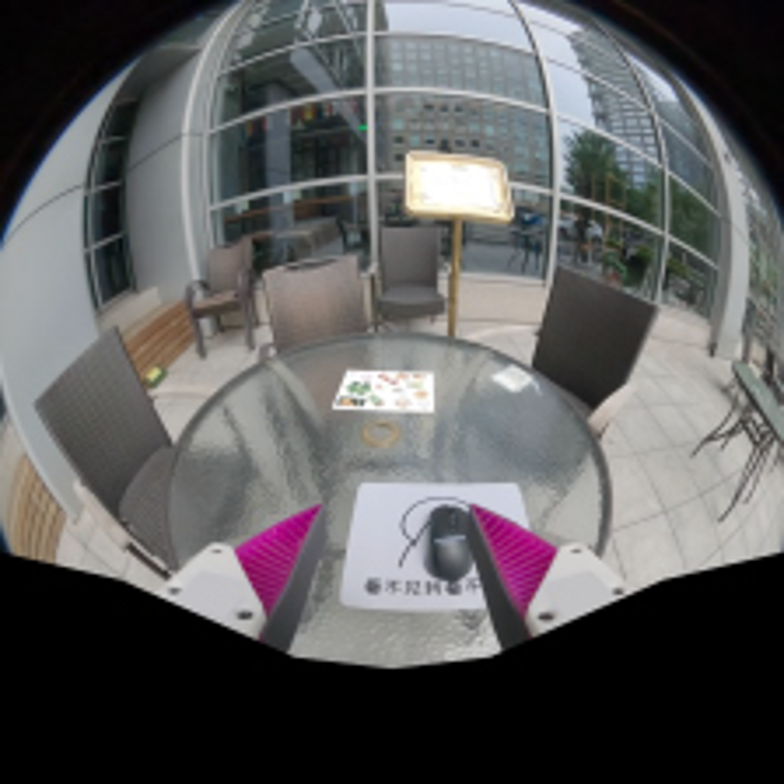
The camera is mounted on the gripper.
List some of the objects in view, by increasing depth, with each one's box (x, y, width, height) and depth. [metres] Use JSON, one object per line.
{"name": "black computer mouse", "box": [424, 504, 48, 77], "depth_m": 0.347}
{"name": "white mouse pad", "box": [340, 483, 188, 129], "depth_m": 0.392}
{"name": "tan ring", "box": [364, 420, 38, 28], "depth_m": 0.570}
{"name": "white napkin", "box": [494, 364, 45, 28], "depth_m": 0.724}
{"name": "gold sign stand", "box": [406, 150, 108, 186], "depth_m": 0.992}
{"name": "brown wicker chair", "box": [532, 266, 126, 168], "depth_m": 1.057}
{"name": "brown wicker chair", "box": [259, 256, 109, 104], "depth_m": 1.416}
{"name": "wooden bench", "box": [122, 301, 70, 77], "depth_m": 2.312}
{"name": "brown wicker chair", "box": [374, 224, 70, 98], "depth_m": 2.465}
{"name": "brown wicker chair", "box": [186, 238, 73, 119], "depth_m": 2.566}

